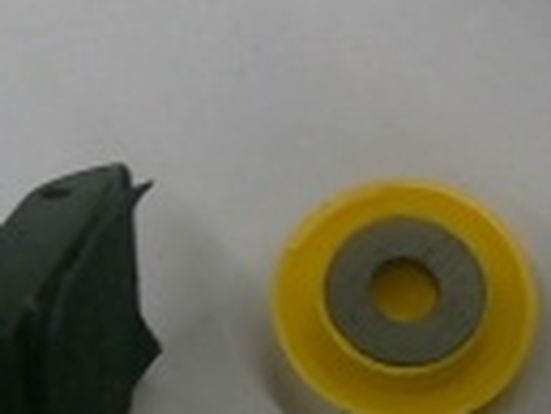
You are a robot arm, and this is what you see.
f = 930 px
Estimate depth: the surface at (202, 369). I need it in cm.

Approximately 10.7 centimetres

Estimate depth: the surface at (471, 100). I need it in cm.

Approximately 12.2 centimetres

Estimate depth: the surface at (459, 164). I need it in cm.

Approximately 11.8 centimetres

Estimate depth: the surface at (14, 258). I need it in cm.

Approximately 7.7 centimetres

